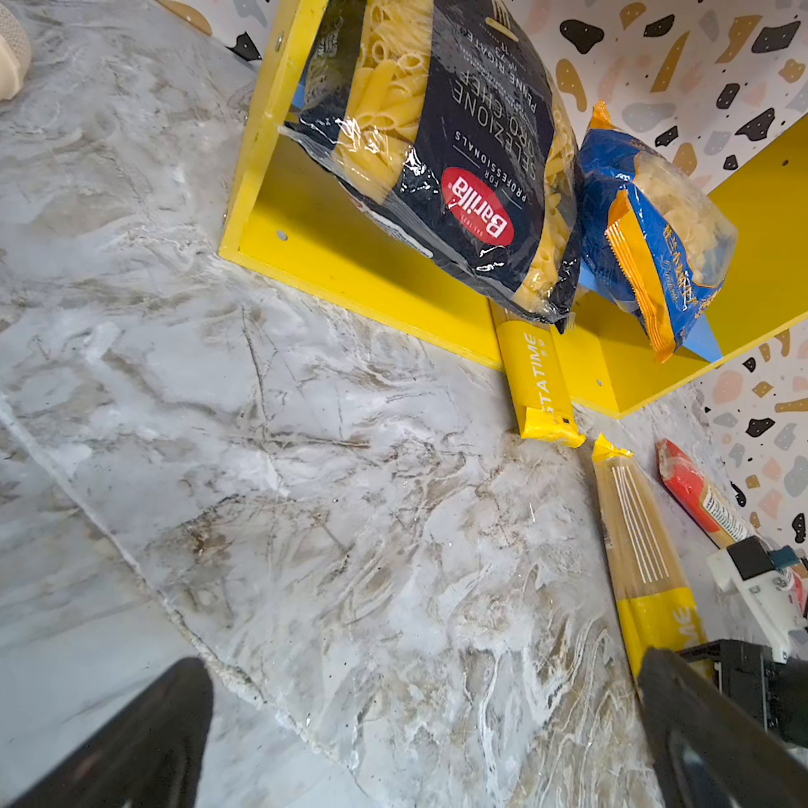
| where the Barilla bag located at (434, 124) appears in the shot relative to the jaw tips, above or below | above |
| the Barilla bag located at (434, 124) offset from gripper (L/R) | right by 0.007 meters |
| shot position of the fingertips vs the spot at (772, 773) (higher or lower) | higher |
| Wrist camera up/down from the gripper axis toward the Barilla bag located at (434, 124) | up |
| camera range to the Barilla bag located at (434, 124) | 0.245 meters |
